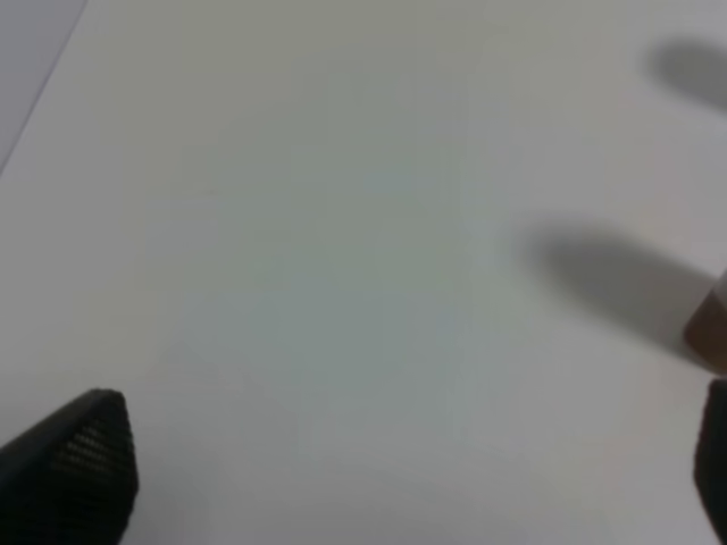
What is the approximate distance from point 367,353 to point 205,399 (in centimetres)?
9.2

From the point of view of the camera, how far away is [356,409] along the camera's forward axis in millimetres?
370

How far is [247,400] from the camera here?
374mm

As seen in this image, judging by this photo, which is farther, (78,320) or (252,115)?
(252,115)

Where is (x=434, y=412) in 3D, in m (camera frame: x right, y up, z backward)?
(0.038, -0.077, -0.368)

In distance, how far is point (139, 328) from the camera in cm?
40.4

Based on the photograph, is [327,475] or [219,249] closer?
[327,475]

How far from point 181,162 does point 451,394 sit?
0.835ft

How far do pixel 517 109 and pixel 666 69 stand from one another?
13.0cm

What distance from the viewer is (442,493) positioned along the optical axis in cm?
34.1

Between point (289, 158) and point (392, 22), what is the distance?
0.18 m

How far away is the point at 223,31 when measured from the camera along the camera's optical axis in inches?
23.10

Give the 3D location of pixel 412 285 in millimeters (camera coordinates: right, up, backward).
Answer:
(31, -10, -421)

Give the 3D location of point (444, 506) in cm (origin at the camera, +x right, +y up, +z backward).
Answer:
(4.0, -11.6, -33.7)

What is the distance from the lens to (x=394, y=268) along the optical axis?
1.409 feet

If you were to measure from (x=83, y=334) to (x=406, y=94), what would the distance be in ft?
0.95

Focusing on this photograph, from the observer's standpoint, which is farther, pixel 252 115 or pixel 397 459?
pixel 252 115

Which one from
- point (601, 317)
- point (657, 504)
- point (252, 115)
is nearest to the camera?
point (657, 504)

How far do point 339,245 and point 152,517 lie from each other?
0.628ft

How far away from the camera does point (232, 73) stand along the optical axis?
1.806 ft

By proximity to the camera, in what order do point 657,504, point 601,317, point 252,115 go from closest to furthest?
point 657,504
point 601,317
point 252,115

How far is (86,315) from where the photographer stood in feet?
1.35

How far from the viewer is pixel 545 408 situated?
369mm
